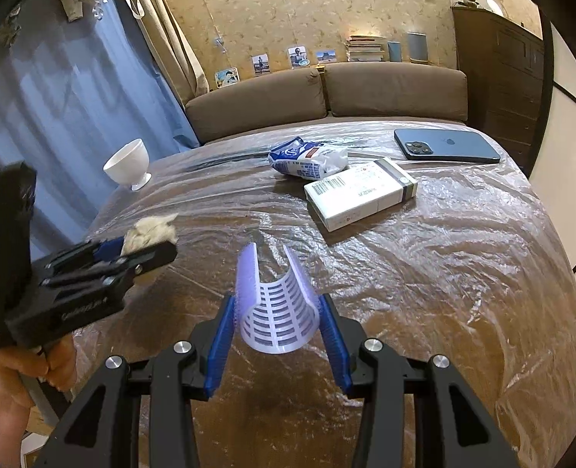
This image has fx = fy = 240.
### Give me the range from the camera to the spot at pixel column 262, row 202.
9.8 inches

### Of the spot at pixel column 468, row 259 and the spot at pixel column 267, row 173, which is a longer way from the camera?
The spot at pixel column 267, row 173

### If you measured from the camera, would the spot at pixel column 274, row 213 or the spot at pixel column 170, row 110 be closer?
The spot at pixel column 274, row 213

### How far from the camera would you say the spot at pixel column 206, row 307 is?
7.2 inches

### Range to the spot at pixel column 163, row 237?
6.5 inches

### Let me check the distance from the spot at pixel column 274, row 213 to the spot at pixel column 468, row 259.
7.3 inches

